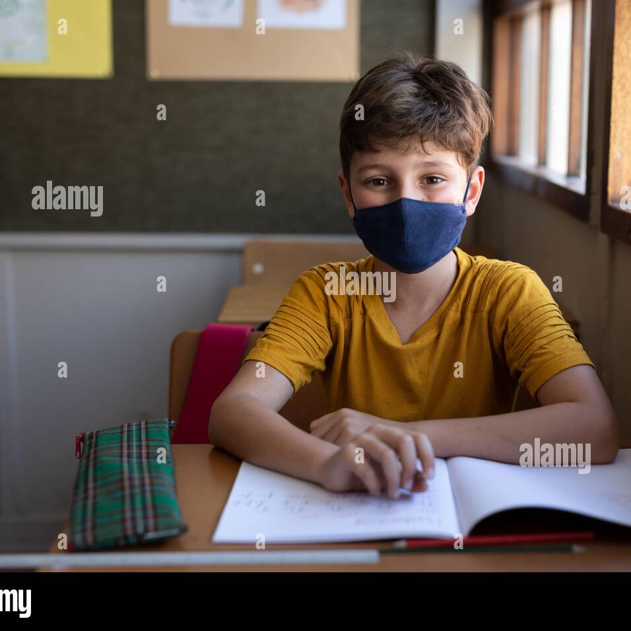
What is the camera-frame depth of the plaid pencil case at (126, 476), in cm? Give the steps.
Opposite edges: (126, 423), (125, 548)
Actual size parallel to the image plane ≈ 12.7 cm
Size in pixels = √((126 - 125)² + (548 - 423)²) = 125 px
Focal length ≈ 900 px
Distance = focal length × actual size / size in pixels = 900 × 12.7 / 125 = 91.4 cm
